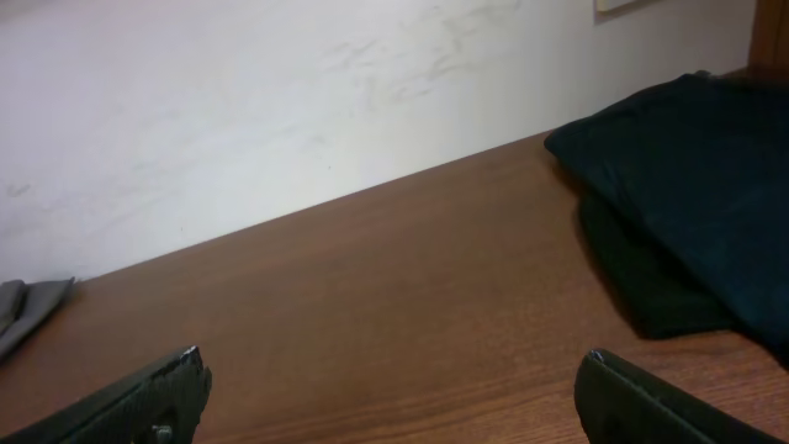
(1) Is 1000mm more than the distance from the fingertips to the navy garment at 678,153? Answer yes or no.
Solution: yes
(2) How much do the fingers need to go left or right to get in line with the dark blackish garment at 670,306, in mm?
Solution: right 187mm
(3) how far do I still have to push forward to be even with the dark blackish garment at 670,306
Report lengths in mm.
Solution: ~149mm
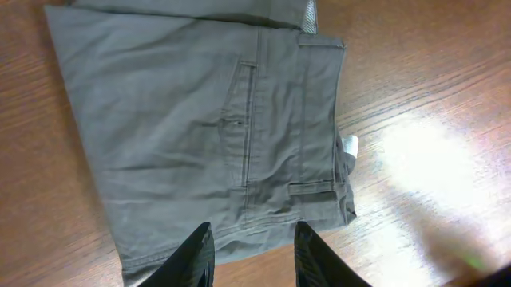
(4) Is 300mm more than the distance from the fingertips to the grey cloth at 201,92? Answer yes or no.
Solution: yes
